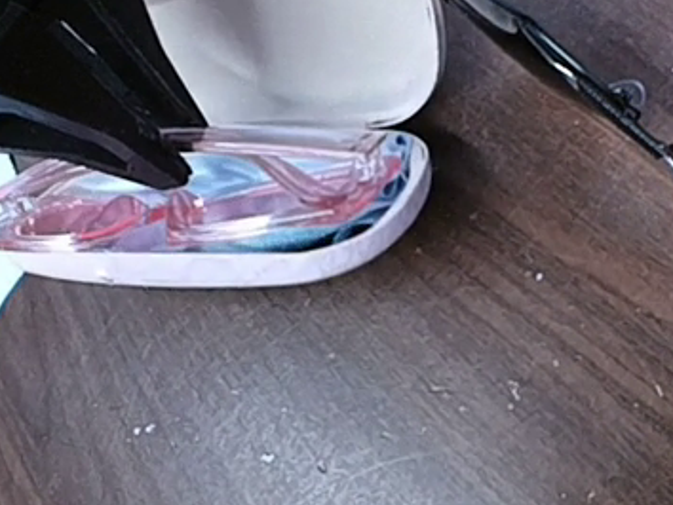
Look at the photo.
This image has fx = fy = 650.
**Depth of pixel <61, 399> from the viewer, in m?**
Around 0.238 meters.

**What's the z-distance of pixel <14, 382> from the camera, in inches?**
Around 10.2 inches.

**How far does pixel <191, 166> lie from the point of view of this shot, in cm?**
Around 17.8 centimeters.

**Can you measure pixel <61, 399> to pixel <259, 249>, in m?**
Around 0.136 meters.

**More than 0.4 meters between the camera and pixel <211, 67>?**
No.

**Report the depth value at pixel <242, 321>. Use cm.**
Around 20.2 centimeters.

